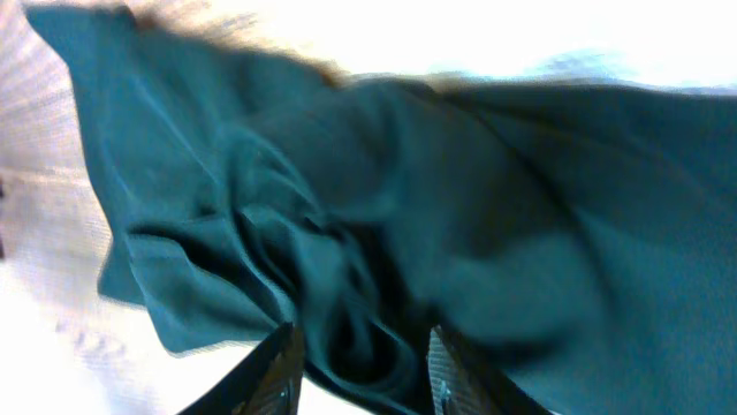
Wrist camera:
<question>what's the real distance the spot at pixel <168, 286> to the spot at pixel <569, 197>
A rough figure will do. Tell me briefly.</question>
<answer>About 19 centimeters.</answer>
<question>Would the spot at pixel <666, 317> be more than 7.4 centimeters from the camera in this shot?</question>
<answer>Yes</answer>
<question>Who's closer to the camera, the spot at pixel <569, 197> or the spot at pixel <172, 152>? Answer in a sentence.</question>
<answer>The spot at pixel <569, 197> is the nearer one.</answer>
